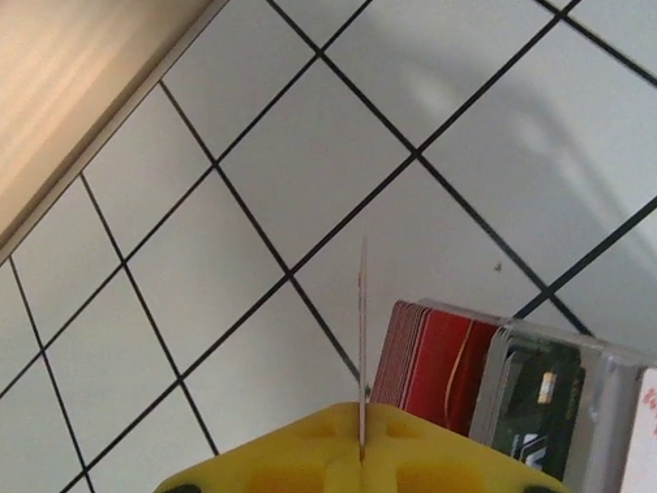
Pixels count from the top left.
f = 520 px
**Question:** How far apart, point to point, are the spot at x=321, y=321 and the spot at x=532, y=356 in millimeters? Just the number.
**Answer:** 131

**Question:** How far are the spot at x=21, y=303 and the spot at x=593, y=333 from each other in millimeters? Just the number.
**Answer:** 412

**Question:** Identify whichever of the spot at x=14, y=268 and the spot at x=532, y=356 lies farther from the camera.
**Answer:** spot at x=14, y=268

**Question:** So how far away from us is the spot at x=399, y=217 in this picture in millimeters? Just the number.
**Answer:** 275

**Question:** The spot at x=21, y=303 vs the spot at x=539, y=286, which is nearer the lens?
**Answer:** spot at x=539, y=286

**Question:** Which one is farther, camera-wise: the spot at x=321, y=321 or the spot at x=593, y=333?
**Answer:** spot at x=321, y=321

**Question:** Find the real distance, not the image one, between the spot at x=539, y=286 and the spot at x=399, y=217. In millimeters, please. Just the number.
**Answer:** 80

